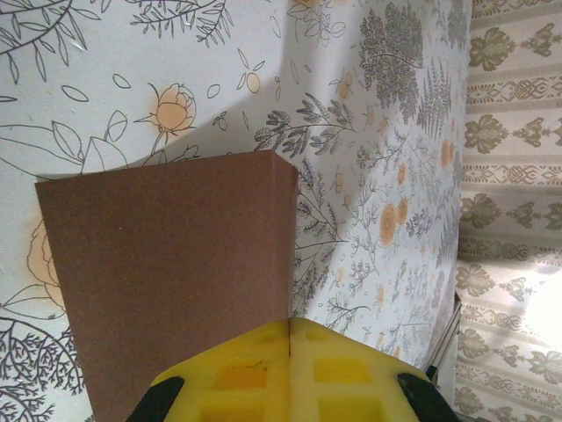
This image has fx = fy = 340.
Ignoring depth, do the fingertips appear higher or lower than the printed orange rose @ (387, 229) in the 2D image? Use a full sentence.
The fingertips are lower in the 2D image.
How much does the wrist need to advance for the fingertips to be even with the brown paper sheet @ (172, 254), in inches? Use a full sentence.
The approach-axis offset between the TCP and the brown paper sheet @ (172, 254) is 1.0 in.
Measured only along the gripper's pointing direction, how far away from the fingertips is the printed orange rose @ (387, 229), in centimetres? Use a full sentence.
In the gripper's forward direction, the gap from the tips to the printed orange rose @ (387, 229) measures 21.2 cm.
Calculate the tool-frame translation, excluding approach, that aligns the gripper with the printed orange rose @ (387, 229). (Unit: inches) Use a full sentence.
The sideways and vertical offset from the gripper's axis to the printed orange rose @ (387, 229) is 3.7 in to the right and 3.3 in down.
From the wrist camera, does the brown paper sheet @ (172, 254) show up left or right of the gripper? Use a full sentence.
With the gripper as reference, the brown paper sheet @ (172, 254) sits to the left.
